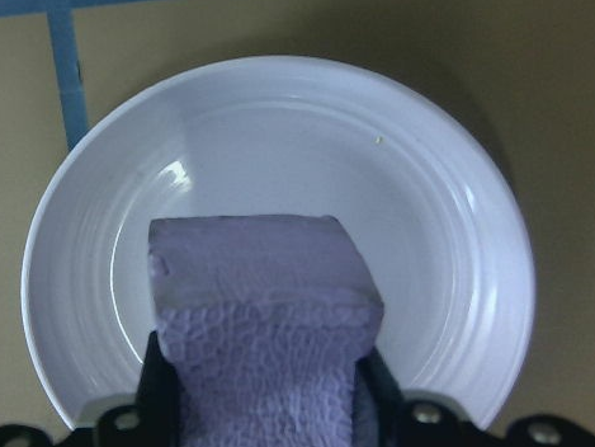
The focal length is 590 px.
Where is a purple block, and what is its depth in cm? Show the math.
Pixel: (268, 306)
Endpoints: (159, 335), (376, 335)
Span in pixels = 376 - 159 = 217 px
Actual span: about 5.1 cm
Distance = focal length * actual span / span in pixels = 590 * 5.1 / 217 = 13.9 cm
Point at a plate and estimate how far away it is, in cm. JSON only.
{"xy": [268, 135], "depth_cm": 23.3}
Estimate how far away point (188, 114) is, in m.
0.224
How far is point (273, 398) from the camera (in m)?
0.140
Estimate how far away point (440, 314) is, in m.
0.247
